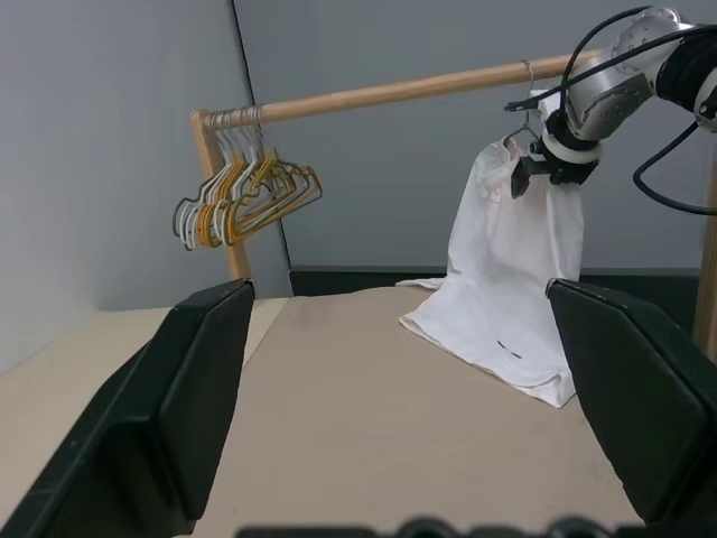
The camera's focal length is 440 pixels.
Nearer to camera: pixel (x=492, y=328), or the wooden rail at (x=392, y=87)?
pixel (x=492, y=328)
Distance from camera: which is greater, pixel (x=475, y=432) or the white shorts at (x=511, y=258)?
white shorts at (x=511, y=258)
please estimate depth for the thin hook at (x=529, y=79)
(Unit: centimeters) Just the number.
58.8
